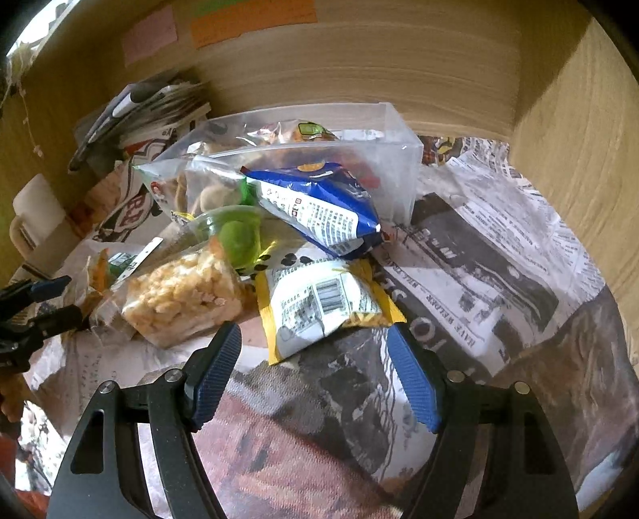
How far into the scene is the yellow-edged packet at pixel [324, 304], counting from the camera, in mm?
131mm or so.
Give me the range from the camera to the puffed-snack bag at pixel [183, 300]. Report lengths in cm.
About 11.8cm.
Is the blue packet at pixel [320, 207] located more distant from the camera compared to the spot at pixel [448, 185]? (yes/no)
no
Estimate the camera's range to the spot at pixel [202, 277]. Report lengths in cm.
12.1cm from the camera.
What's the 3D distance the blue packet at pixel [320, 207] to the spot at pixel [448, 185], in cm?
Around 20.3cm, point to point.
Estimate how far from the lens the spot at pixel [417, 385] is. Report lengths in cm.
7.3cm or so.
